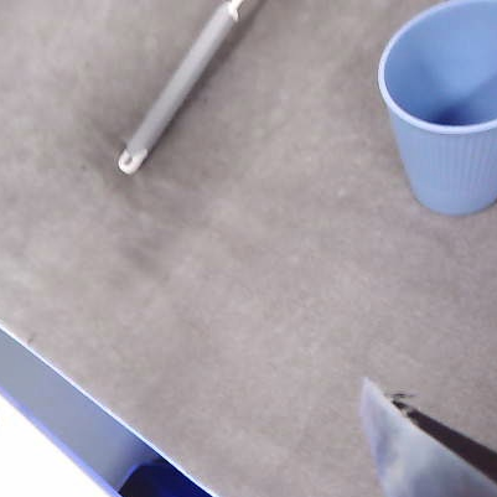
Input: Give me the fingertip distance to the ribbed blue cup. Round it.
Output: ~28 centimetres
